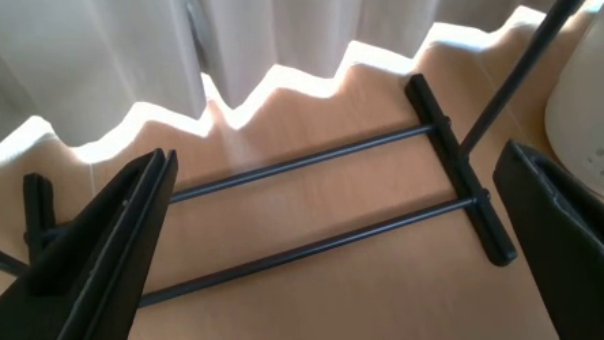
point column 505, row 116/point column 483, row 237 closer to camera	Point column 483, row 237.
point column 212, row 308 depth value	73 centimeters.
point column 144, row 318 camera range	72 centimeters.
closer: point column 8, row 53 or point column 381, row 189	Point column 8, row 53.
